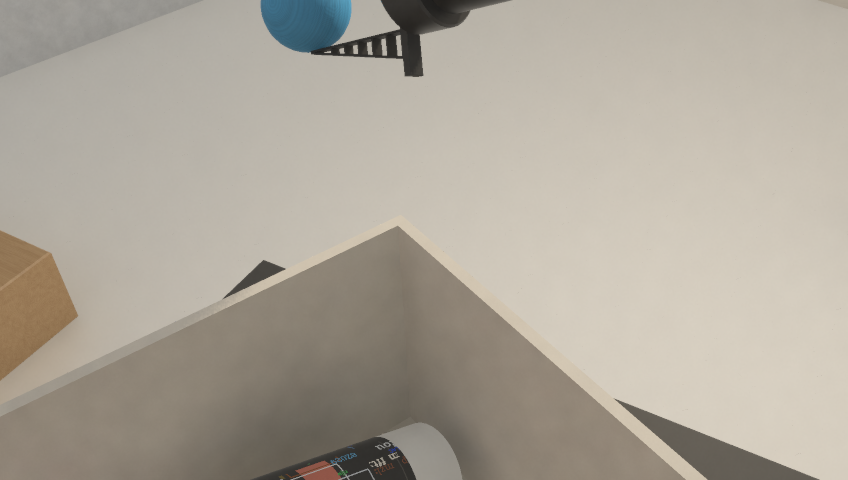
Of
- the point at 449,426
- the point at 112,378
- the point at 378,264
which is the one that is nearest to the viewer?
the point at 112,378

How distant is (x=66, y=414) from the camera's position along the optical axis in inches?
19.43

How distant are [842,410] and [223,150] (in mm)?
1799

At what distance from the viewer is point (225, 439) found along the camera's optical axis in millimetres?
592

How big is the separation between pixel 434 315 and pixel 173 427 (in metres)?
0.193

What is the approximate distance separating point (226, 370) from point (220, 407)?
0.033 metres

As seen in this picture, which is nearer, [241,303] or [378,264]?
[241,303]

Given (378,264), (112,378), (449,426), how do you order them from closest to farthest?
(112,378)
(378,264)
(449,426)

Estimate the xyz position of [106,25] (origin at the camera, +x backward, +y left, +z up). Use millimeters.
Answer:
(-3109, 1191, 804)

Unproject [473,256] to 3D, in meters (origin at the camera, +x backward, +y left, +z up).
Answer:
(-2.127, -0.127, -0.042)

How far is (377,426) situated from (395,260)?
0.175 meters

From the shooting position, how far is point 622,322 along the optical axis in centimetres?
193.6

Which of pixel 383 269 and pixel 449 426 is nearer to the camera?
pixel 383 269

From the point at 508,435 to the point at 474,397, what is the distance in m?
0.038

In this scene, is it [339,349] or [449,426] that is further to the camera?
[449,426]

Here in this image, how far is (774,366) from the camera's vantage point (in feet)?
5.980

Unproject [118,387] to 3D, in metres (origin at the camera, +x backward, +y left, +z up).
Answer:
(-0.507, 0.187, -0.090)

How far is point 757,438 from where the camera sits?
1682mm

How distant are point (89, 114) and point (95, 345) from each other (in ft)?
3.511

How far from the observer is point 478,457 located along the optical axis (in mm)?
635

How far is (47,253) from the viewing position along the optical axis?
1863 millimetres

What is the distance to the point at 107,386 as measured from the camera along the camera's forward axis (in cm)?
50.1

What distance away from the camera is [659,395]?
177.2 cm
